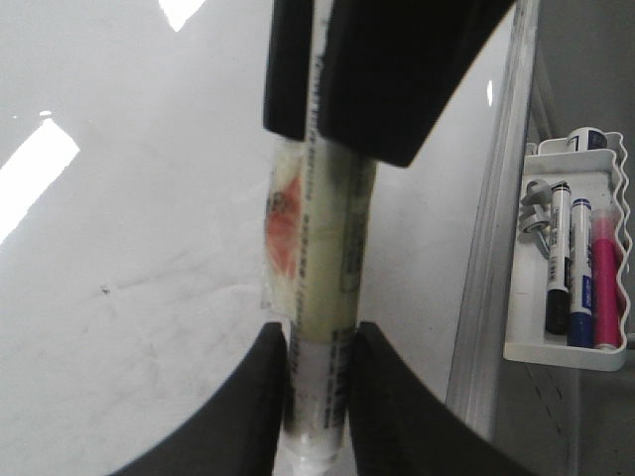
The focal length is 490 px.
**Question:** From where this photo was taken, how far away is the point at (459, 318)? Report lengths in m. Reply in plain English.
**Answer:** Around 0.219 metres.

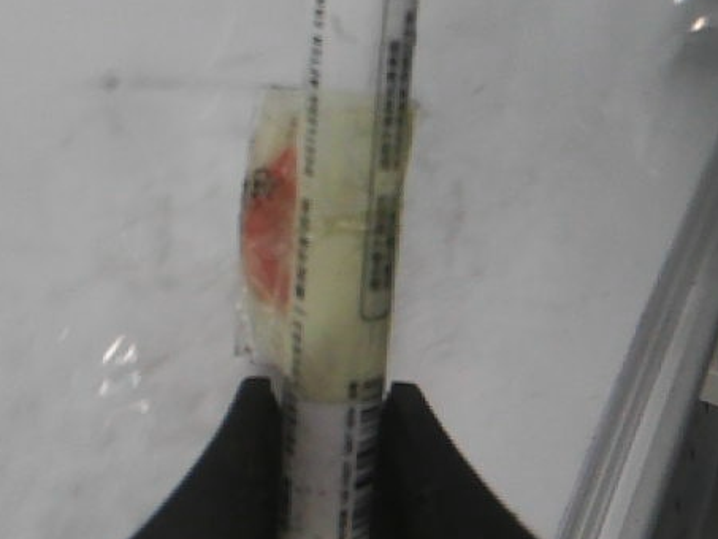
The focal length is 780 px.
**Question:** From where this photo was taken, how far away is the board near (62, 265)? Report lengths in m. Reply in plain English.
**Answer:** Around 0.144 metres.

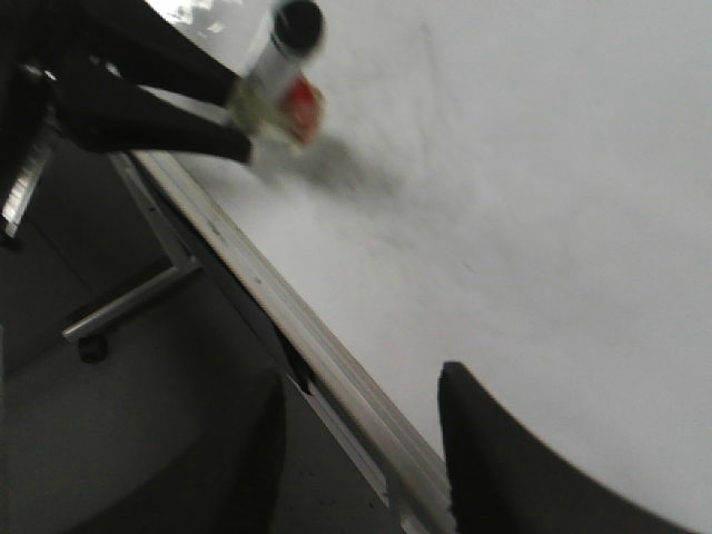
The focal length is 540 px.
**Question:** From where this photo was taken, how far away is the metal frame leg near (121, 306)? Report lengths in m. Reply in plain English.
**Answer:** Around 1.327 metres.

